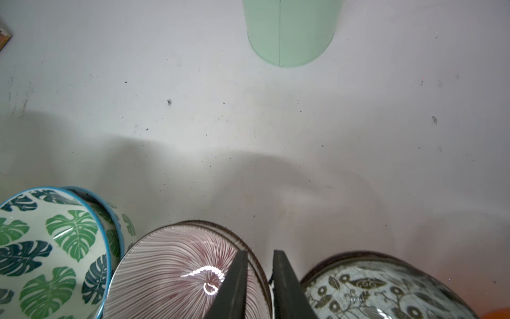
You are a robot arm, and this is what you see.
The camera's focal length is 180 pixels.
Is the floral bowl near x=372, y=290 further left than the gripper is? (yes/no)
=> No.
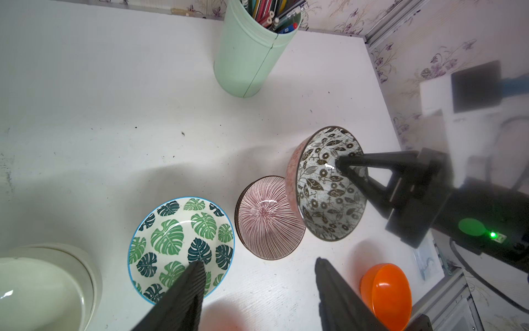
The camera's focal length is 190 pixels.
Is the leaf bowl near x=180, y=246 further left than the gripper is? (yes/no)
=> Yes.
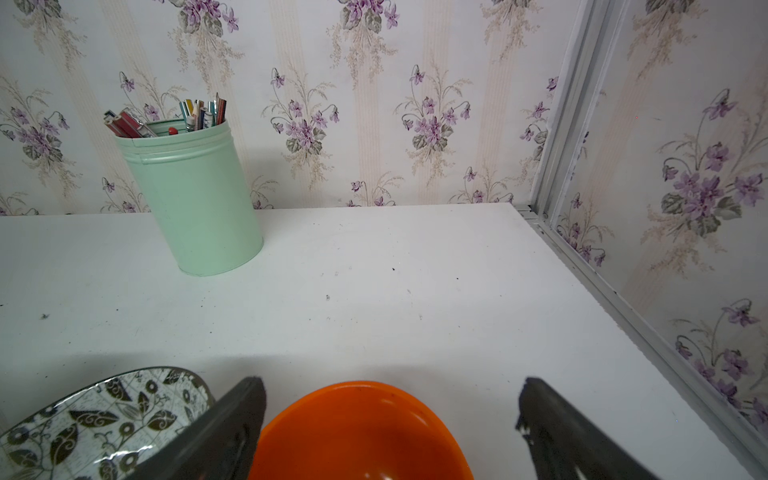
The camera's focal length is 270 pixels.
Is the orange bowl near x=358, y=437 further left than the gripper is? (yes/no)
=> Yes.
